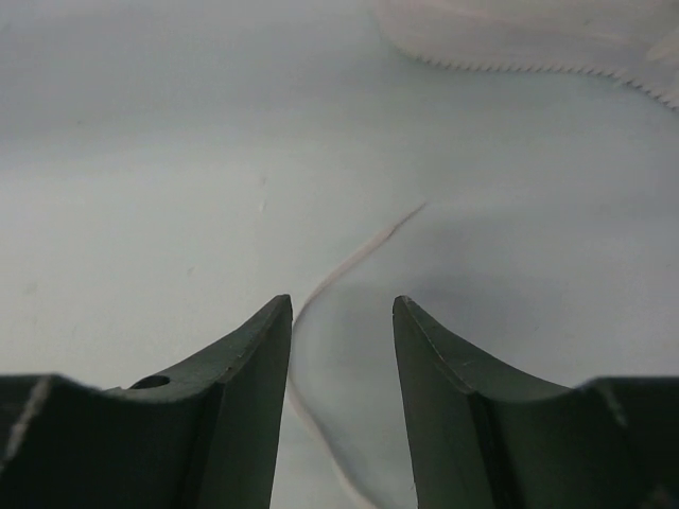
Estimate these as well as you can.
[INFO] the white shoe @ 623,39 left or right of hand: Right.
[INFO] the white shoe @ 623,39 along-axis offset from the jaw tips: 88 millimeters.
